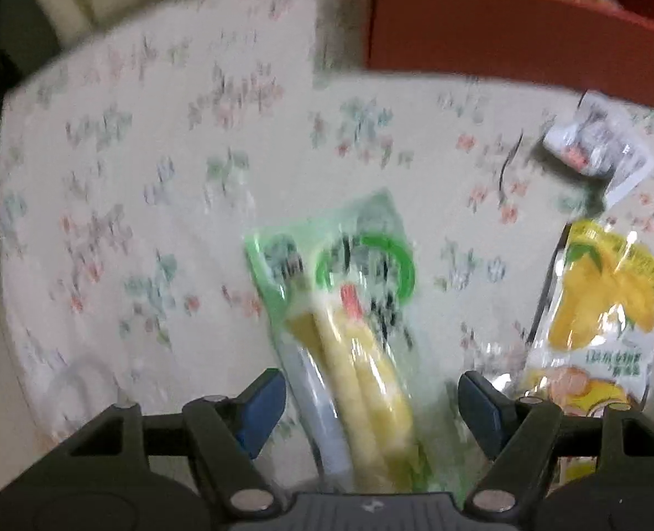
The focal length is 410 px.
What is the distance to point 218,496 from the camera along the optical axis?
2.42 inches

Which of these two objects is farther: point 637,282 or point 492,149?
point 492,149

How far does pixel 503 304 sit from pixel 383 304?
0.057 meters

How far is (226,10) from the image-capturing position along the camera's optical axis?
25.0 cm

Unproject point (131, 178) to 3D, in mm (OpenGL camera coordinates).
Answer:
(-106, 47, -201)

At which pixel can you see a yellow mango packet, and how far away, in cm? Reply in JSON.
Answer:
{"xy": [607, 297], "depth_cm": 16.1}

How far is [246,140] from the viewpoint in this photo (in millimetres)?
206

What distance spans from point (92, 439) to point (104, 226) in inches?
5.74

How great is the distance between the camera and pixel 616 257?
6.65 inches

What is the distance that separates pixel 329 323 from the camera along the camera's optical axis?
161mm

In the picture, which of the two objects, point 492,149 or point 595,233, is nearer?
point 595,233

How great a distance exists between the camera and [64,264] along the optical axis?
0.612 feet

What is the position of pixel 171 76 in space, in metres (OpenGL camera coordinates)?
(-0.100, 0.118, -0.227)

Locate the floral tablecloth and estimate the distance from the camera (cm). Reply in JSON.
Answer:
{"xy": [147, 175], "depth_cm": 20.1}

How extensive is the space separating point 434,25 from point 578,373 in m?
0.188

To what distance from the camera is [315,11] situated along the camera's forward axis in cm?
24.7

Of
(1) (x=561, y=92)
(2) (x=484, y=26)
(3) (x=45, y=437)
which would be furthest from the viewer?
(1) (x=561, y=92)

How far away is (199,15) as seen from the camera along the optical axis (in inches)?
9.83

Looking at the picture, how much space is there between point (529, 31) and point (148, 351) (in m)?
0.254
